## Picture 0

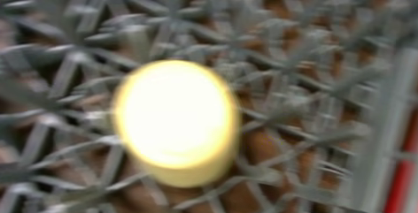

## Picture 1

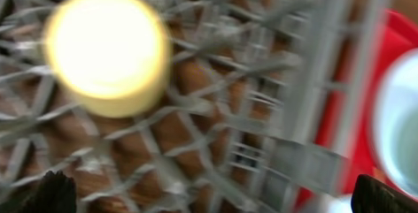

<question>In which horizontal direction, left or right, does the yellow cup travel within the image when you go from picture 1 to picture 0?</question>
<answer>Right.</answer>
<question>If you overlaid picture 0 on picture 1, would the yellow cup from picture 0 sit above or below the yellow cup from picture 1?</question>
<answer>Below.</answer>
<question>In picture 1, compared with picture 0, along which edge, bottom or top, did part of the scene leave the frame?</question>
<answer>Top.</answer>
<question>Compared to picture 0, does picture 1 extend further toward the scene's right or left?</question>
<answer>Right.</answer>
